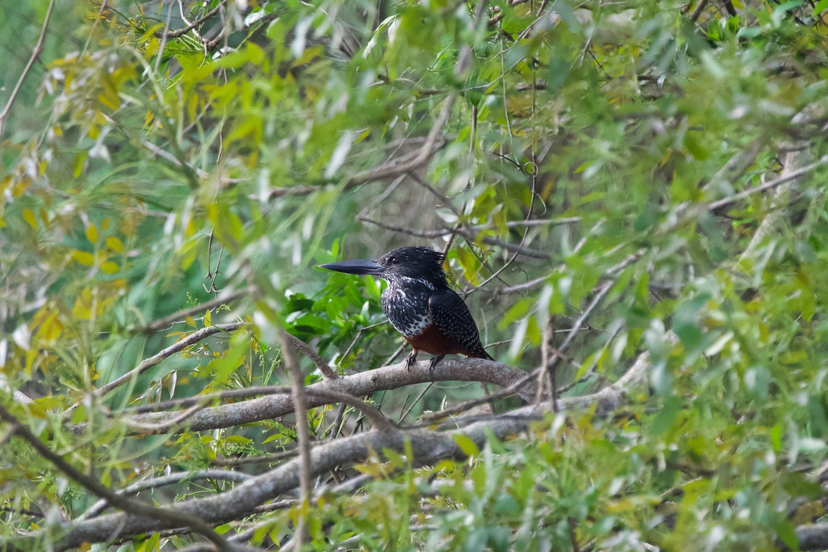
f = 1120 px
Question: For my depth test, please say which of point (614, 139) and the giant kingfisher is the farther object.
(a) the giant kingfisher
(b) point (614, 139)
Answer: a

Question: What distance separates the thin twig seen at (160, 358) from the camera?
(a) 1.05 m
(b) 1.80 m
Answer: b

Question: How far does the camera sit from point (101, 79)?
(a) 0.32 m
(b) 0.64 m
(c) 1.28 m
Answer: c

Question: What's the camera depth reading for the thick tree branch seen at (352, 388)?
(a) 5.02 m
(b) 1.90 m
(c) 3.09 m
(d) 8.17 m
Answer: b

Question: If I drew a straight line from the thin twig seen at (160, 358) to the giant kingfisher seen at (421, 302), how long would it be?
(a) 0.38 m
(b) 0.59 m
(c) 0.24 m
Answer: b

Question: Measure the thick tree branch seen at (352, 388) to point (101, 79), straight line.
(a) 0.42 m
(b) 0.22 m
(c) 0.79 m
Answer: c

